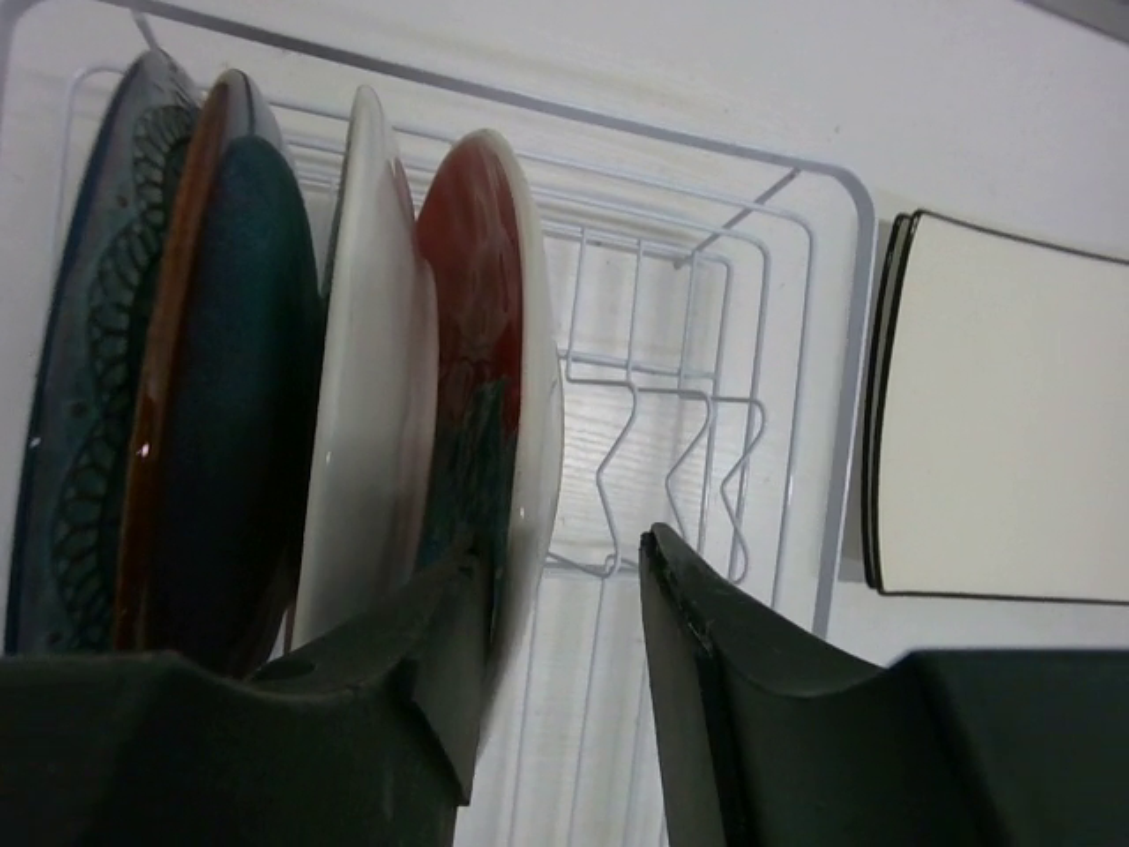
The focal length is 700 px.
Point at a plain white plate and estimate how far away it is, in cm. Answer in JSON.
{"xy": [374, 389], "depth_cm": 13.6}
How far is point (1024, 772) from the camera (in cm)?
3.1
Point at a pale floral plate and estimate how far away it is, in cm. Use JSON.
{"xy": [73, 353], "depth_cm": 11.4}
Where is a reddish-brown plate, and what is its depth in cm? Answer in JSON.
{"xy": [230, 389], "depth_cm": 13.2}
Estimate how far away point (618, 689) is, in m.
0.37
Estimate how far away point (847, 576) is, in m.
0.41
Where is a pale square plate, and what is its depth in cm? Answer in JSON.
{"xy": [1006, 424], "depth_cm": 43.2}
